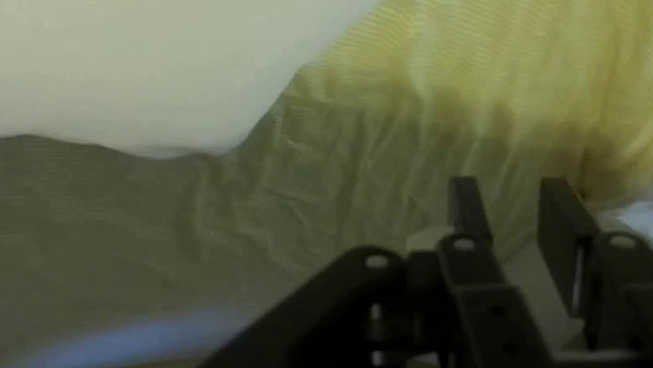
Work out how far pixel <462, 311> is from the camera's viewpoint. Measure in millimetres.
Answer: 97
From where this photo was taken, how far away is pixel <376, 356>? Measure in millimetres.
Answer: 123
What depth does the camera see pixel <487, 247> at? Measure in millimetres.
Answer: 125
